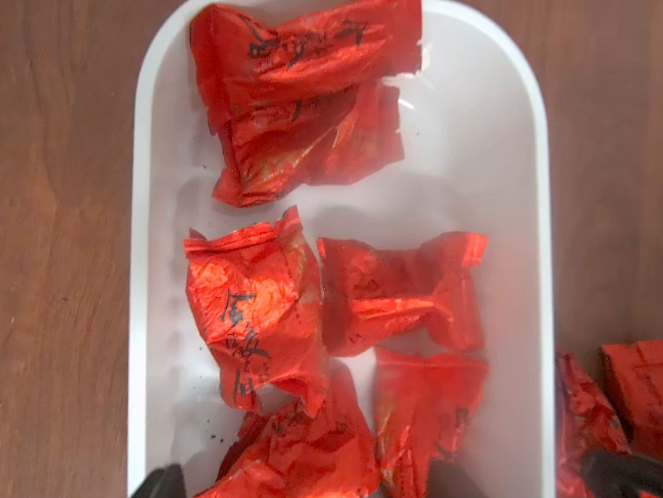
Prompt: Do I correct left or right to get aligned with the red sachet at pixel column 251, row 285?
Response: left

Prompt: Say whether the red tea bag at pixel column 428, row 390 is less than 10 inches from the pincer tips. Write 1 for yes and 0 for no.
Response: 1

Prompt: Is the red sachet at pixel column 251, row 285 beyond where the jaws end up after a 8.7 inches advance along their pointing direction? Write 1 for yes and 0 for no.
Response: 0

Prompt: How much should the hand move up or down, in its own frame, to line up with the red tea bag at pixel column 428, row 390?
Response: 2.6 inches down

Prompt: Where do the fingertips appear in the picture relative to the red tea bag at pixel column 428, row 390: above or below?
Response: below

